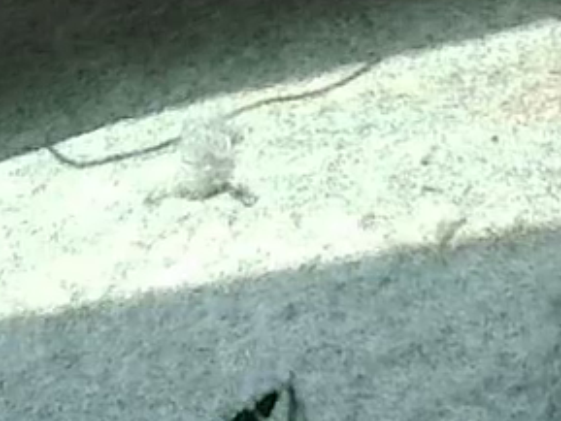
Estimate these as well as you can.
**Distance of the spot at x=123, y=134 from the lens?**
approx. 363 mm

**Which object lies further away from the lens, the spot at x=90, y=86 or the spot at x=478, y=173?**
the spot at x=90, y=86

**How far away does the spot at x=509, y=78 sit from the point where this was shot?**
approx. 325 mm

**Depth reading at the spot at x=235, y=317?**
approx. 289 mm

